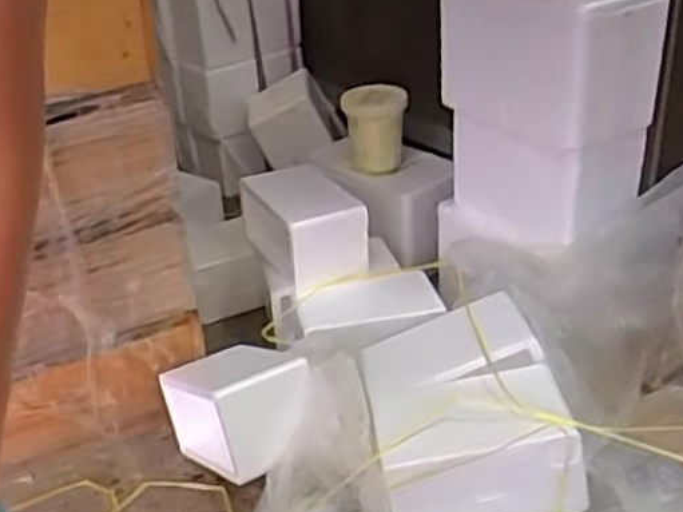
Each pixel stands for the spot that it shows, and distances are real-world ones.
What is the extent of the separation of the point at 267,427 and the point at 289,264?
0.375m

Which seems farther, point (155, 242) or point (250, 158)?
point (250, 158)

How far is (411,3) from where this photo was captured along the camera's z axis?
1.710 meters

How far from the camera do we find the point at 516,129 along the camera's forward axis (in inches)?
49.90

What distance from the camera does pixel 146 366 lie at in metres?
1.210

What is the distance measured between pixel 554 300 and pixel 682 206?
0.201 metres

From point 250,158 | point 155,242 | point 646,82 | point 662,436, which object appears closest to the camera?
point 662,436

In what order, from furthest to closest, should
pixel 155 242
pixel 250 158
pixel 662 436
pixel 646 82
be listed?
pixel 250 158, pixel 646 82, pixel 155 242, pixel 662 436

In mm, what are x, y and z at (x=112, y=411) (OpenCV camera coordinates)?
(-320, 217, 1172)

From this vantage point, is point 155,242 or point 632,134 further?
point 632,134

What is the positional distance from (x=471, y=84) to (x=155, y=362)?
0.620 metres

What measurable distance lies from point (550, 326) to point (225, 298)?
0.610m

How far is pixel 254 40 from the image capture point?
73.68 inches

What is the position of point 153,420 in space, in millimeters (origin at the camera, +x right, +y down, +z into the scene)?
(-283, 247, 1264)

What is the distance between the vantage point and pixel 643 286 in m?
1.173

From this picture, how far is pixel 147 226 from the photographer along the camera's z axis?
3.780ft

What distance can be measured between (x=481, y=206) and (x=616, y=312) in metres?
0.272

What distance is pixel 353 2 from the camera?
5.893 ft

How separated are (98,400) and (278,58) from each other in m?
1.020

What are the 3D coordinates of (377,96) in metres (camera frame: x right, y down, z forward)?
(0.061, -0.285, 1.560)

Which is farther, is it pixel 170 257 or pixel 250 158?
pixel 250 158

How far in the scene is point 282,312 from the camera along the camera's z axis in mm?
1409

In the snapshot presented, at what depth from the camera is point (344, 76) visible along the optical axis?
181.1cm
